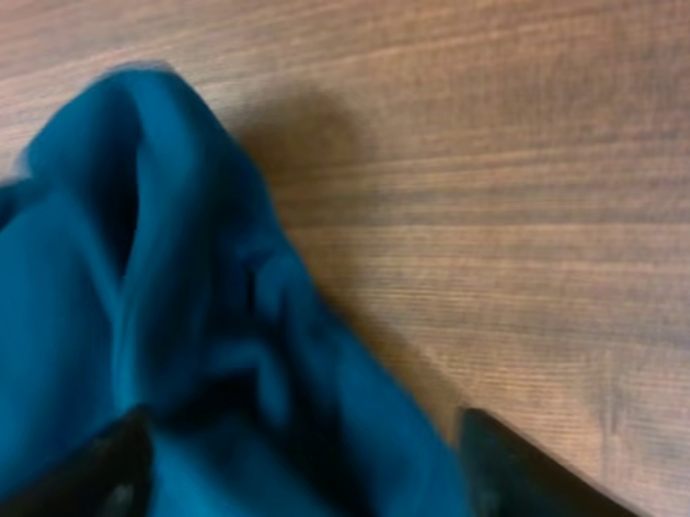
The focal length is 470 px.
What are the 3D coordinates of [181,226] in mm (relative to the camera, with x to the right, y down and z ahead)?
(-50, -10, 139)

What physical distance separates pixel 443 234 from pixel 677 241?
0.075m

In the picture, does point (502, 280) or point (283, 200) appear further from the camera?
point (283, 200)

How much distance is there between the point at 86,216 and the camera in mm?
148

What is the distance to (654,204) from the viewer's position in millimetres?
160

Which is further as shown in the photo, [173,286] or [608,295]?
[608,295]

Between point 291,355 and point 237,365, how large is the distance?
0.021m

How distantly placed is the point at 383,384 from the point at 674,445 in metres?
0.099

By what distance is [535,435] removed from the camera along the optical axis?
0.577ft

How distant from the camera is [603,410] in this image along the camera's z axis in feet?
0.553

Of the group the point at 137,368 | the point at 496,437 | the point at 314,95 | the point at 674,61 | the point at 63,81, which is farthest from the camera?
the point at 63,81

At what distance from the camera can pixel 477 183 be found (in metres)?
0.176

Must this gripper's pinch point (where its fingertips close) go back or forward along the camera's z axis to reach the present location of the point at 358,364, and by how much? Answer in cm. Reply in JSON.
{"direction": "forward", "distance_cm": 8.4}

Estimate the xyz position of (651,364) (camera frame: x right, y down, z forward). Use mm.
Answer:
(104, 36, 163)

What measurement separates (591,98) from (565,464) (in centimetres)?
13.0

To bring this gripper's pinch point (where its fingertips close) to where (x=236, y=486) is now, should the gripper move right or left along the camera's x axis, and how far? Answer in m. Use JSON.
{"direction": "left", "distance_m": 0.028}

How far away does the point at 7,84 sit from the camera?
0.811 feet

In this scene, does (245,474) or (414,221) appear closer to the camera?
(245,474)

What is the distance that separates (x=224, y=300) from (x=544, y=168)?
0.405ft

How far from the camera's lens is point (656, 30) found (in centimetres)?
15.7

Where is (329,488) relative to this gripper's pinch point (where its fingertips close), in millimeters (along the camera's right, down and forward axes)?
(1, 45, 65)

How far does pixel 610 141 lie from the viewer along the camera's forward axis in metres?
0.163

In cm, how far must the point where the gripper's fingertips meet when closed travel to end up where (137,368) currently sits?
6.6

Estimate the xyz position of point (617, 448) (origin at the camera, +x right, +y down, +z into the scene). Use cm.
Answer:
(9.5, 6.7, 16.8)

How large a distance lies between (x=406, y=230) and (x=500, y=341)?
0.055 m

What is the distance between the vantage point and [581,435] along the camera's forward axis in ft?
0.562

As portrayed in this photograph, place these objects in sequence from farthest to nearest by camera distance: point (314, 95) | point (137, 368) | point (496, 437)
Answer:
point (314, 95) → point (137, 368) → point (496, 437)
